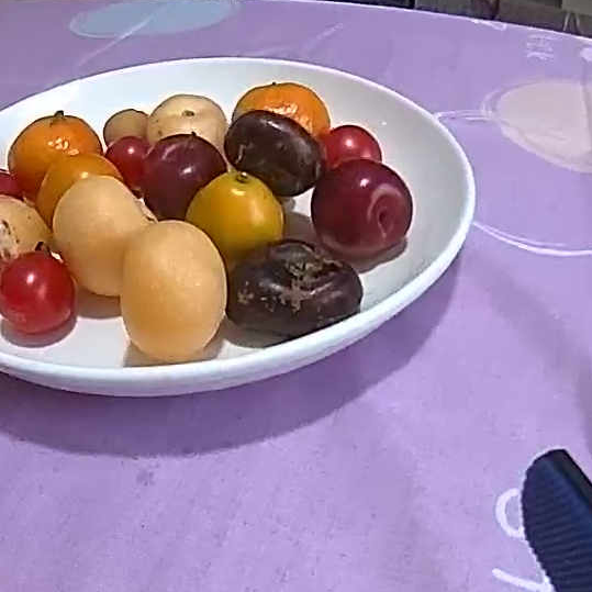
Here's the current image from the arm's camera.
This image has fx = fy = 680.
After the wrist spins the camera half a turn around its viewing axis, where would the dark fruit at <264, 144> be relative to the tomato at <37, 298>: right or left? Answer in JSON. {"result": "left"}
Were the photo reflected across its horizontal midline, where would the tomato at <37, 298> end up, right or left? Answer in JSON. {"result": "left"}
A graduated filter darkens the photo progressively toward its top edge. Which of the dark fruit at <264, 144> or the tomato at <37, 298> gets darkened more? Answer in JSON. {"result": "the dark fruit"}
